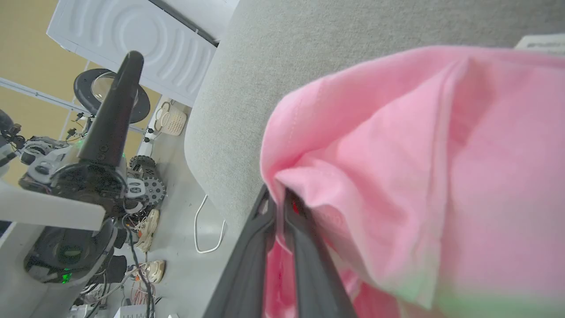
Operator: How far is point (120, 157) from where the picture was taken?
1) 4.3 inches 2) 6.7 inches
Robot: 2
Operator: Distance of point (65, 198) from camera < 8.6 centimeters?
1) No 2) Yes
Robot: 1
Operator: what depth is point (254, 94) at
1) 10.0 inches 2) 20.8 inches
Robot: 1
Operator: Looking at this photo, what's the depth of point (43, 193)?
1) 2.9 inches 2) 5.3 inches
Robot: 2
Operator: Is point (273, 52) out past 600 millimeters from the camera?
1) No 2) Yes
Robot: 1
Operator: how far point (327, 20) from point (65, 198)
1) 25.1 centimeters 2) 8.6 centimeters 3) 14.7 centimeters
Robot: 1
